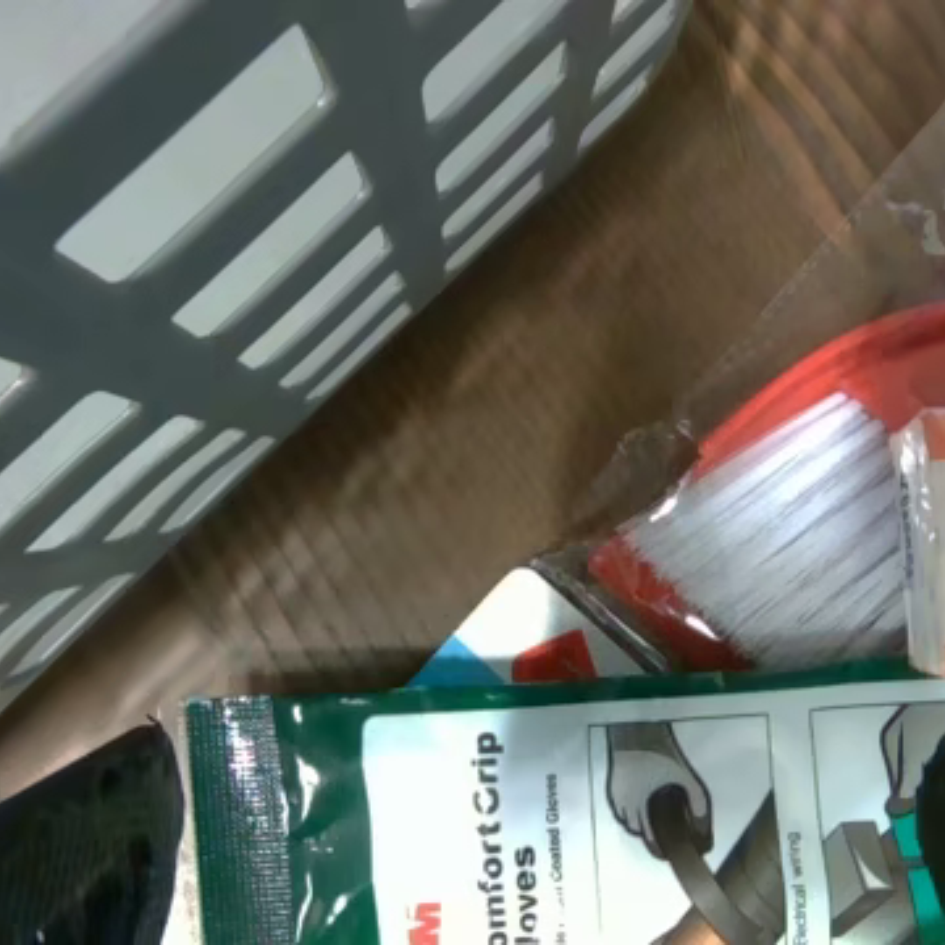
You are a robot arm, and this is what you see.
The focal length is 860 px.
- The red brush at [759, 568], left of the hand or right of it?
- right
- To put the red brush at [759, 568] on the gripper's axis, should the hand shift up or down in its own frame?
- down
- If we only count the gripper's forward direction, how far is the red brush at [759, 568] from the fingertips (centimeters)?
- ~10.3 cm
